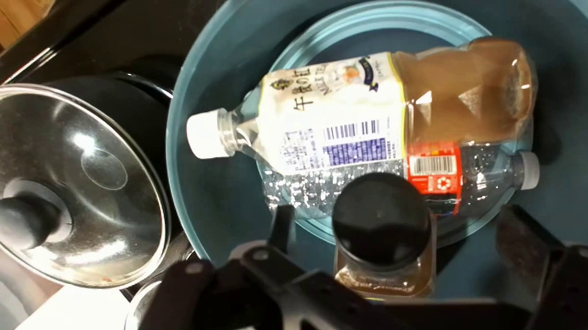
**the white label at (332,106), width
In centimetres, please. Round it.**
9

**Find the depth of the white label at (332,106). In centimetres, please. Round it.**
22

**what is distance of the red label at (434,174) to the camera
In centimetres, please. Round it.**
26

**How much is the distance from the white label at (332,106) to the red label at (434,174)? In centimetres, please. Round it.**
9

